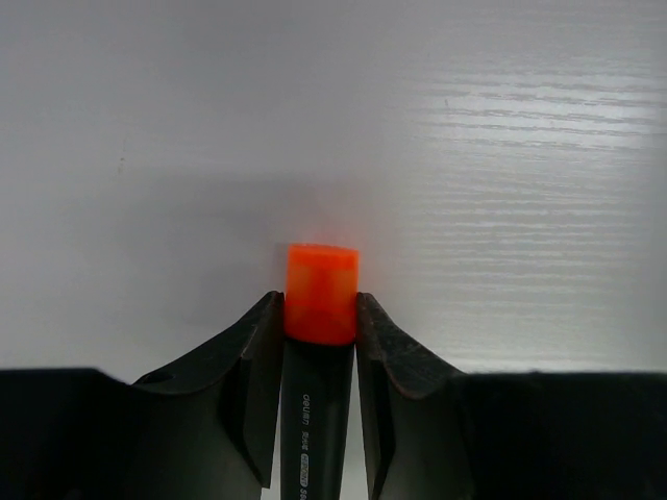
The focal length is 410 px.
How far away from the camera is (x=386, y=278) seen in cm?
15.5

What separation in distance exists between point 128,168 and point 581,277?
176mm

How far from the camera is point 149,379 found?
77mm

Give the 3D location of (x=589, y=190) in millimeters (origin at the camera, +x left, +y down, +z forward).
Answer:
(-88, -23, 141)

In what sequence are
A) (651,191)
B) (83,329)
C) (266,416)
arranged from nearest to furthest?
(266,416) < (651,191) < (83,329)

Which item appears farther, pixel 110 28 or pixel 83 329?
pixel 83 329

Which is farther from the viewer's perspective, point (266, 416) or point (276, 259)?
point (276, 259)

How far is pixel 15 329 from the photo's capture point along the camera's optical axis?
17.8 centimetres

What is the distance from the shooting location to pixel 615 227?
143 millimetres

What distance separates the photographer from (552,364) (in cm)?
15.4

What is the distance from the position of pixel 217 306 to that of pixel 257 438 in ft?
0.28

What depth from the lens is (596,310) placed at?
149mm

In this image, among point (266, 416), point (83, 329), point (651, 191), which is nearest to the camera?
point (266, 416)

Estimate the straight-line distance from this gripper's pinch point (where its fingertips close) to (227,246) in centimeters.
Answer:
4.3

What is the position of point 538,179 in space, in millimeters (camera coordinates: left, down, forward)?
(-71, -27, 143)

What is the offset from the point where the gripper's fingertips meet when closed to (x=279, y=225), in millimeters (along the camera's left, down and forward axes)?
(16, -28, 7)

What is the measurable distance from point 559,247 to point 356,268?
7.4cm

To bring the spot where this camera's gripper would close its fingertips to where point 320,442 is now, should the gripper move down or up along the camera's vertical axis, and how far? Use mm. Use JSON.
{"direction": "down", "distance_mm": 47}

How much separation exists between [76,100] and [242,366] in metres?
0.14

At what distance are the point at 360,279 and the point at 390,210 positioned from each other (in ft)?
0.09

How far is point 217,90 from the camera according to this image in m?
0.15

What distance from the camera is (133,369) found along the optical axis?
6.90 inches

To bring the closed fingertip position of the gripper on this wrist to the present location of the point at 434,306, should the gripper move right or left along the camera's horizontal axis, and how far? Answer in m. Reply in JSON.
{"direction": "right", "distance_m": 0.043}

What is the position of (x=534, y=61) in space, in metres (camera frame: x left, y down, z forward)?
(-0.066, -0.065, 0.136)

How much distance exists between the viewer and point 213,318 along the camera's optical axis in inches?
6.55

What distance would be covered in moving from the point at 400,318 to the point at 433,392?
0.12 m
